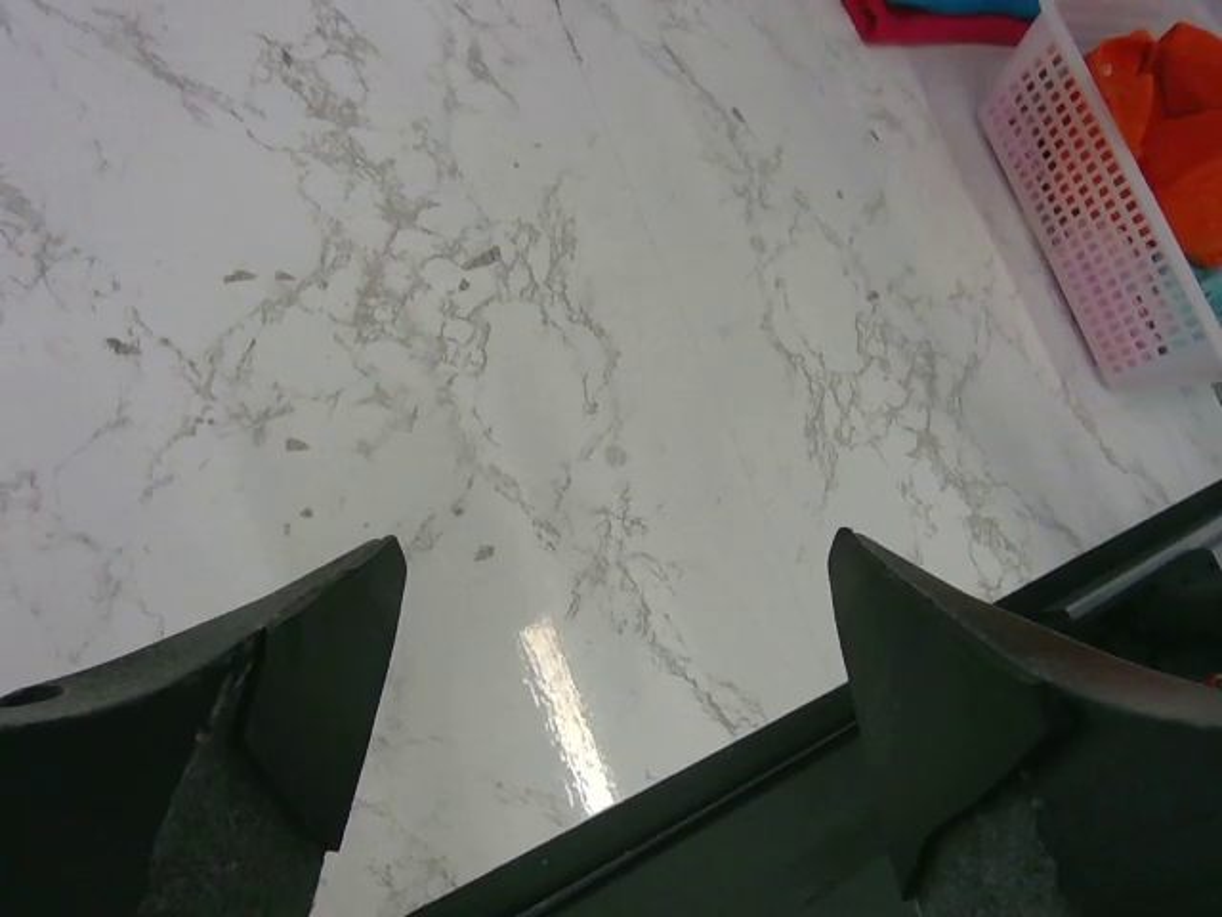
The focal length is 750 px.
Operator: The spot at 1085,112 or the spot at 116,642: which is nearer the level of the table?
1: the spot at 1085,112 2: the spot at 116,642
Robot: 2
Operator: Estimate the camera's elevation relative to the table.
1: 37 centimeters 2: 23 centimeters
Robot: 1
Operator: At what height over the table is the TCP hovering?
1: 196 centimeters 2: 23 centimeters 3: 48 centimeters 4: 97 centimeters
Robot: 2
